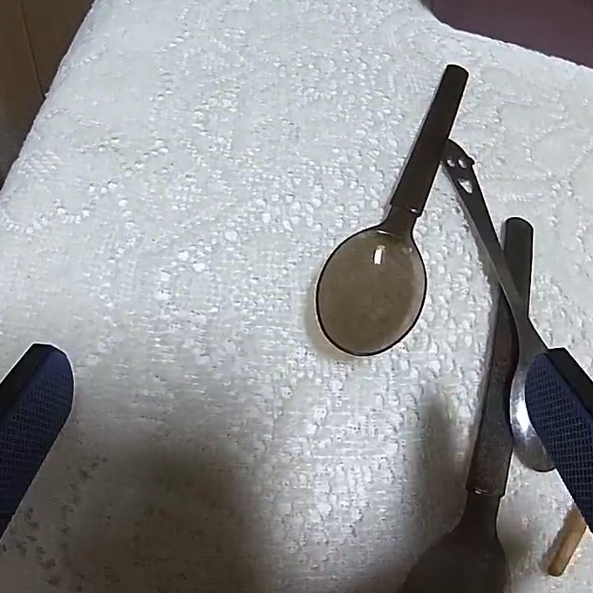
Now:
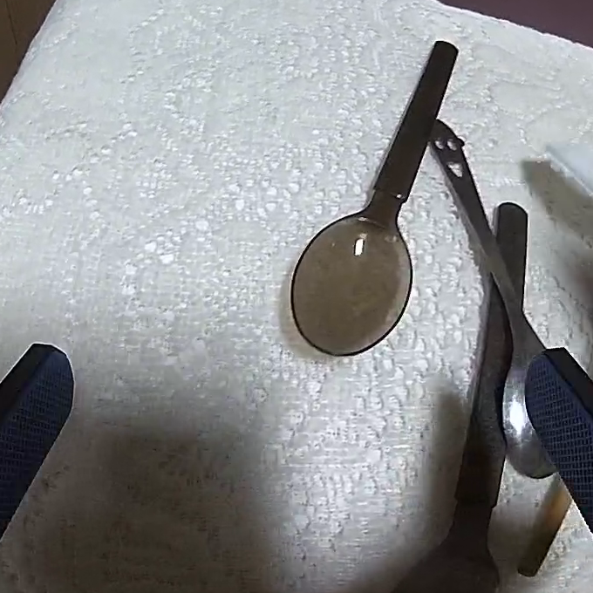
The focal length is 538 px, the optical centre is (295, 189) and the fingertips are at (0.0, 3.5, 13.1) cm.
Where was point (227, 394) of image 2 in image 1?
[255, 391]
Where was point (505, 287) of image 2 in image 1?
[512, 296]
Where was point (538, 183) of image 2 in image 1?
[543, 199]
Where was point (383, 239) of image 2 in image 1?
[399, 250]
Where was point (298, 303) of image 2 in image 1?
[322, 309]
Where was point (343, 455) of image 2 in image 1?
[363, 448]
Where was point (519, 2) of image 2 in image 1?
[526, 26]
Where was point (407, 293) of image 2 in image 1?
[422, 300]
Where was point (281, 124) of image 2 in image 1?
[303, 142]
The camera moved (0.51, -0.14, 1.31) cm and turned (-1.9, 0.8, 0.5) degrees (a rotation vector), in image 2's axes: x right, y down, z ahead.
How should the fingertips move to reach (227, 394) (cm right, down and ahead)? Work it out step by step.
In image 1: (255, 391)
Lens distortion: too large to triangulate
Depth by eye ≈ 13.2 cm
Right of the camera ≈ -1.8 cm
Down from the camera ≈ 5.3 cm
Offset = (right, down, depth) - fingertips = (-1.8, 5.3, 13.2) - (0.0, 3.5, 13.1) = (-1.8, 1.8, 0.1) cm
Would the fingertips close on that exact spot? no
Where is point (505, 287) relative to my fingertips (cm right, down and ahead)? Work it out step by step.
In image 1: (512, 296)
Lens distortion: too large to triangulate
Depth by eye ≈ 16.0 cm
Right of the camera ≈ 6.7 cm
Down from the camera ≈ 3.1 cm
Offset = (right, down, depth) - fingertips = (6.7, 3.1, 16.0) - (0.0, 3.5, 13.1) = (6.7, -0.4, 2.9) cm
Would the fingertips close on that exact spot? no
